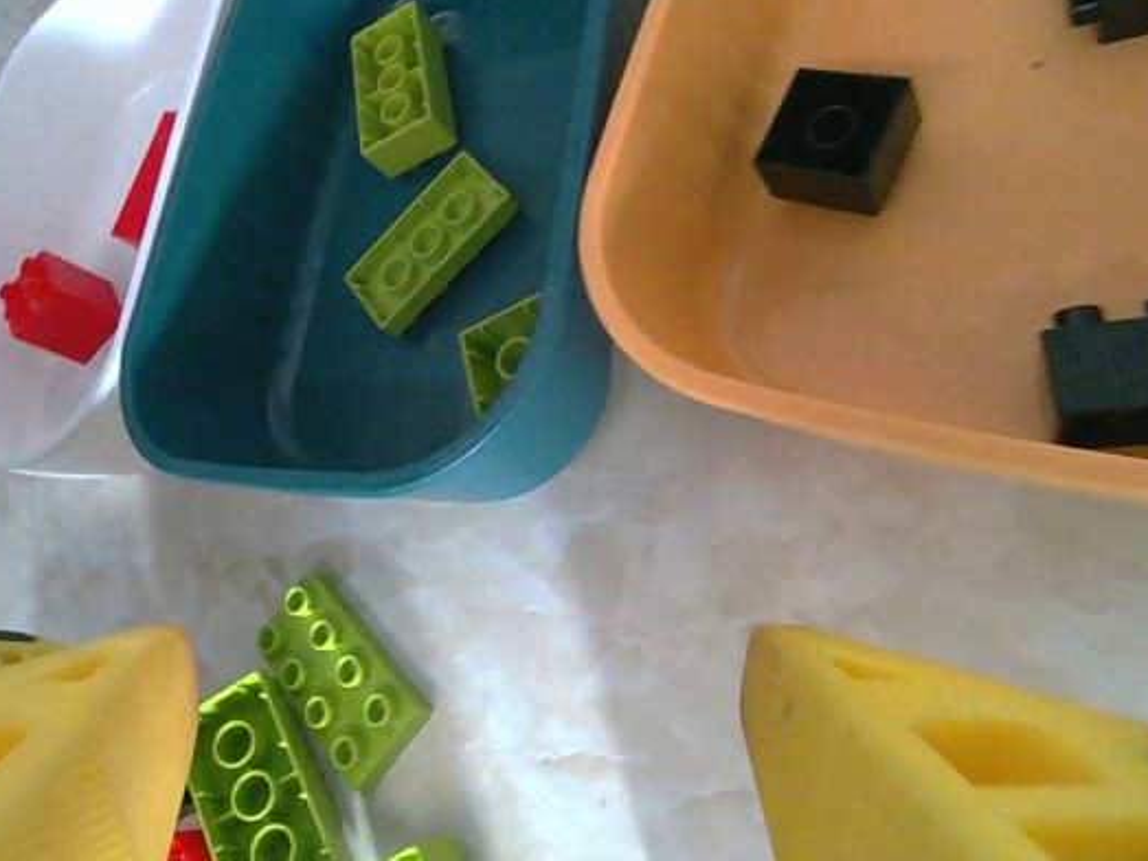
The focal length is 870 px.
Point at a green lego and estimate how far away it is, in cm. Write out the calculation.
Pixel: (462, 207)
Endpoints: (367, 309), (491, 179)
Apparent size = √((491 - 367)² + (309 - 179)²) = 180 px
Physical size ≈ 6.4 cm
Depth = focal length · physical size / apparent size = 870 · 6.4 / 180 = 30.9 cm
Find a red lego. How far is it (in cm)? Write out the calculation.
Pixel: (58, 306)
Endpoints: (41, 345), (77, 267)
Apparent size = √((77 - 41)² + (345 - 267)²) = 86 px
Physical size ≈ 3.9 cm
Depth = focal length · physical size / apparent size = 870 · 3.9 / 86 = 39.5 cm
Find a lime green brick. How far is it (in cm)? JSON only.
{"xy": [400, 64], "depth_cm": 33.5}
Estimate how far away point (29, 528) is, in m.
0.396
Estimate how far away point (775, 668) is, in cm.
8.5
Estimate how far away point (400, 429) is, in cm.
29.8
